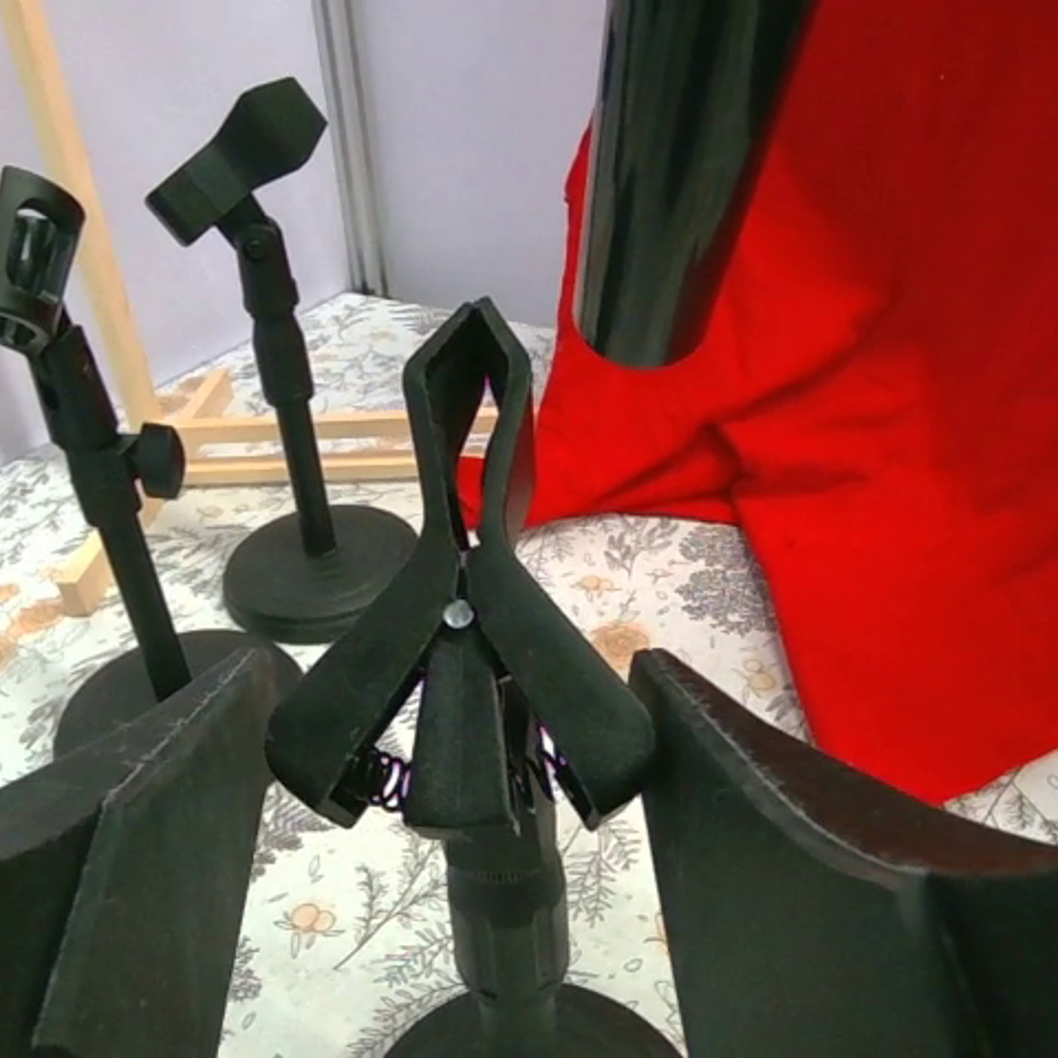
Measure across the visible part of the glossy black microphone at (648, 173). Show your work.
Actual size ≈ 3.2 cm
Endpoints: (590, 166), (749, 187)
Size in pixels = √((749 - 590)² + (187 - 166)²) = 160 px
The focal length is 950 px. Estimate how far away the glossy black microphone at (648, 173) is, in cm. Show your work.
Distance = focal length × actual size / size in pixels = 950 × 3.2 / 160 = 19.0 cm
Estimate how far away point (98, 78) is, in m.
0.680
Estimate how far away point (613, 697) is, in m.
0.121
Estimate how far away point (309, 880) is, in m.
0.355
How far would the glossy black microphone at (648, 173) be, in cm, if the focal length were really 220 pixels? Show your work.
Distance = focal length × actual size / size in pixels = 220 × 3.2 / 160 = 4.4 cm
